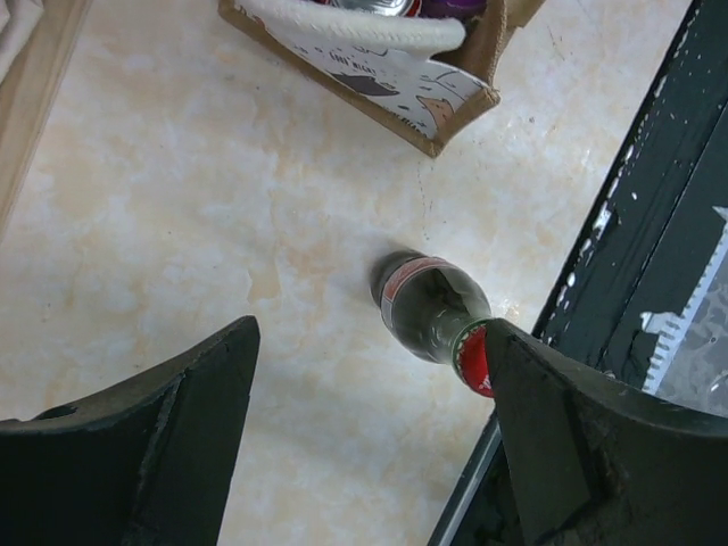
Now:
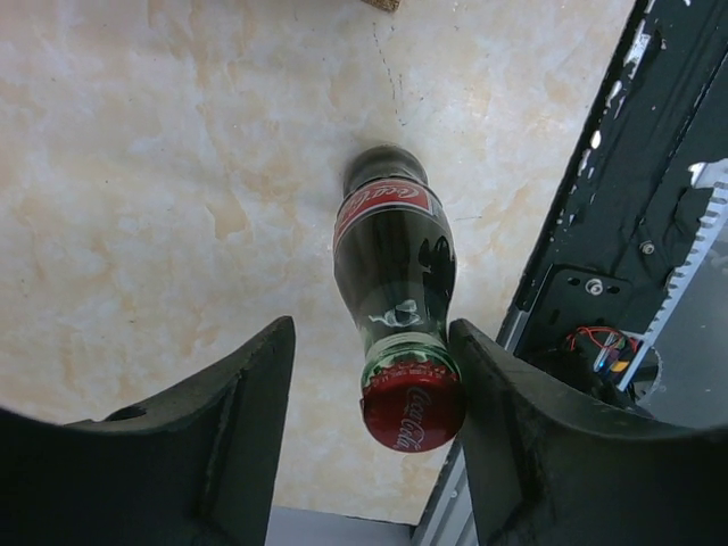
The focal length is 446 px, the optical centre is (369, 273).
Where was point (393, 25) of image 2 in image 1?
[432, 166]
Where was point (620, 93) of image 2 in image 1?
[590, 248]
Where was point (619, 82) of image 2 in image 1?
[589, 240]
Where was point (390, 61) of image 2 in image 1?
[426, 190]
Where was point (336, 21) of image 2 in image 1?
[392, 154]
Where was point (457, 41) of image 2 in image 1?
[477, 187]
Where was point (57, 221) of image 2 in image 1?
[109, 256]
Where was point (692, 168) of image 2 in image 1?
[642, 316]
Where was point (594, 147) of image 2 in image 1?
[569, 285]
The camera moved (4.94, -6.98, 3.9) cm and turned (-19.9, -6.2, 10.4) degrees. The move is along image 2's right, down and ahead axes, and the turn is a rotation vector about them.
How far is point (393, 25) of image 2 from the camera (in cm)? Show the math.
Same point in image 1: (432, 166)
Lens distortion: small
With the camera's turn undone = (432, 166) rotated by (19.9, 6.2, -10.4) degrees = (457, -42)
Disparity in y = -42 − 25 = -67 px
Pixels from centre = -42 − 273 = -315 px
Depth = (focal length × move down − pixels from centre × move ahead) / disparity = (446 × (-6.98) − (-315) × 3.9) / (-67) = (-3113.08 − (-1228.5)) / (-67) = -1884.58 / (-67) = 28.1 cm
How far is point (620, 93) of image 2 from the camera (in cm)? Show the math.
Same point in image 1: (590, 248)
Lens distortion: small
With the camera's turn undone = (590, 248) rotated by (19.9, 6.2, -10.4) degrees = (657, 22)
Disparity in y = 22 − 93 = -71 px
Pixels from centre = 22 − 273 = -251 px
Depth = (focal length × move down − pixels from centre × move ahead) / disparity = (446 × (-6.98) − (-251) × 3.9) / (-71) = (-3113.08 − (-978.9)) / (-71) = -2134.18 / (-71) = 30.1 cm
